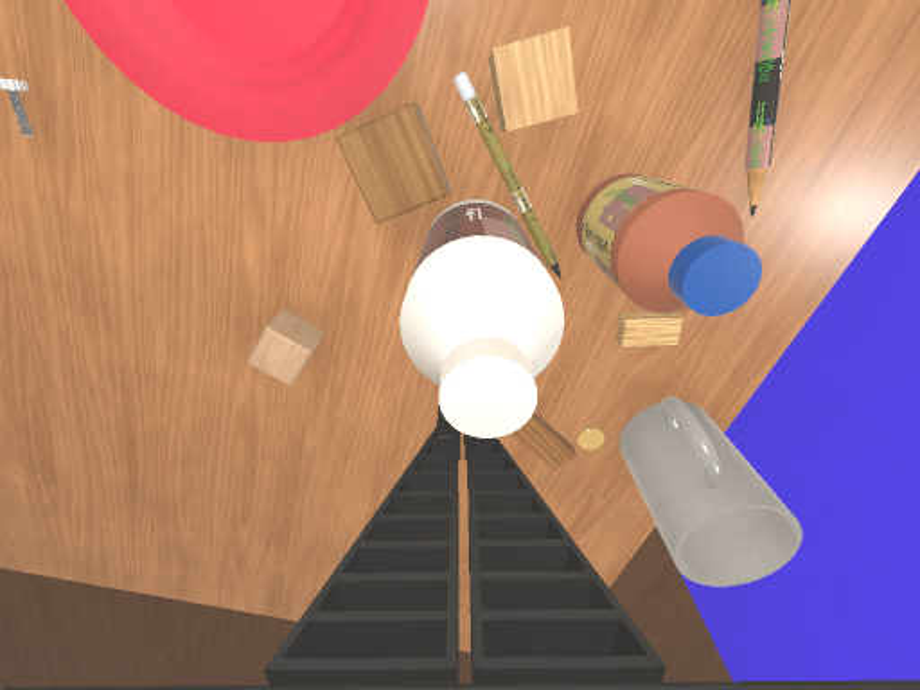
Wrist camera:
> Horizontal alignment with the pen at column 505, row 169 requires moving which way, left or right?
Right
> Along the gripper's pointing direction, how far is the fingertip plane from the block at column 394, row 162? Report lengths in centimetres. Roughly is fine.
11cm
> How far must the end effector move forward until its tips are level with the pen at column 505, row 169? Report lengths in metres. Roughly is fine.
0.14m
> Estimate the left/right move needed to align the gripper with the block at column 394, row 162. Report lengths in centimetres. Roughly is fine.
Left by 4cm
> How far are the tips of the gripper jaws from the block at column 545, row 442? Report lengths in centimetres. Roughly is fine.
19cm
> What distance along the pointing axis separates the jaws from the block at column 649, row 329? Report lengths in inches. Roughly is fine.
5in
